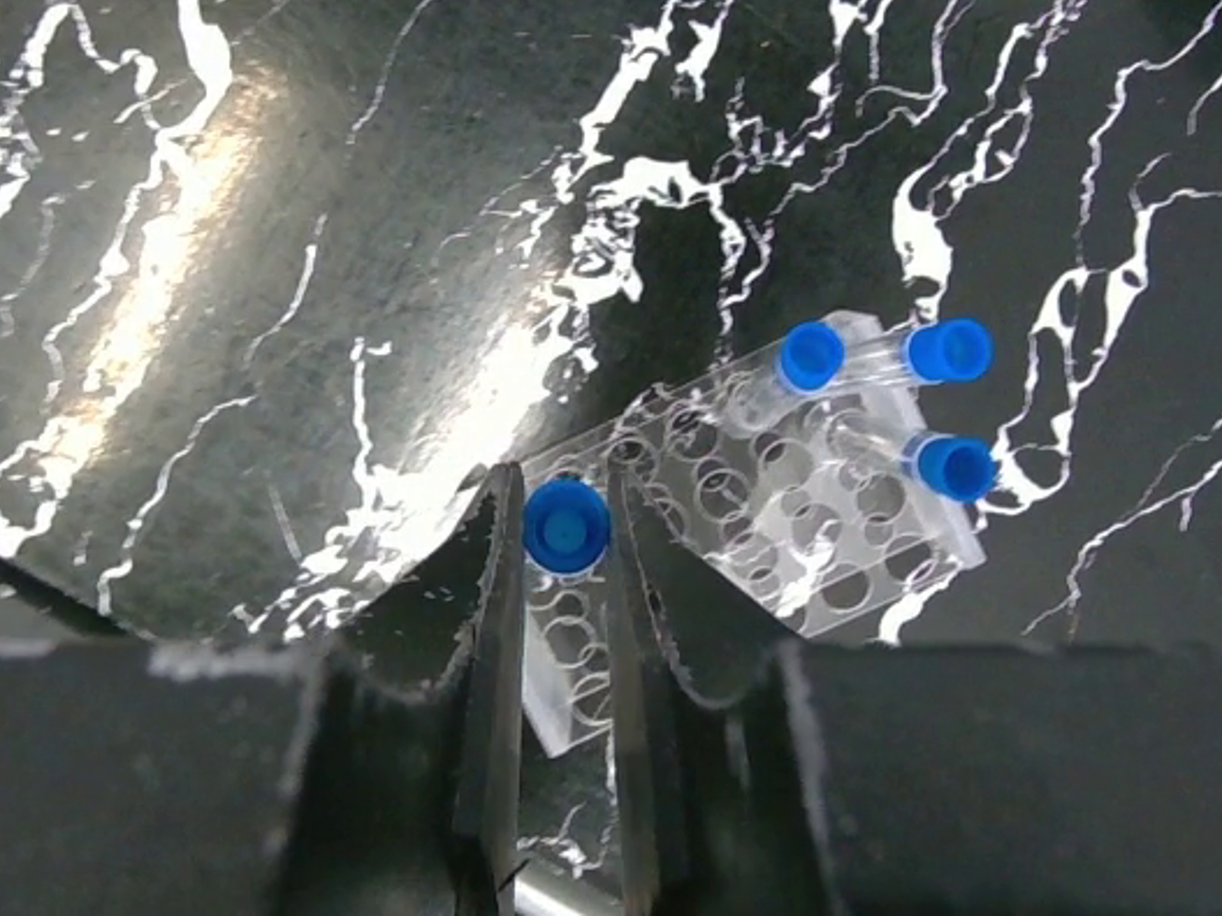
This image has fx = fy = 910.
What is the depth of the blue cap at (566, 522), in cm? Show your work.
Real span ≈ 1.4 cm
Edge pixels: (566, 478), (566, 573)
Span in the image = 573 - 478 = 95 px
Distance = focal length · real span / span in the image = 910 · 1.4 / 95 = 13.4 cm
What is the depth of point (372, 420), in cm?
28.2
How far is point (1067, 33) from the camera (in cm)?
26.3
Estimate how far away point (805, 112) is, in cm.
26.7
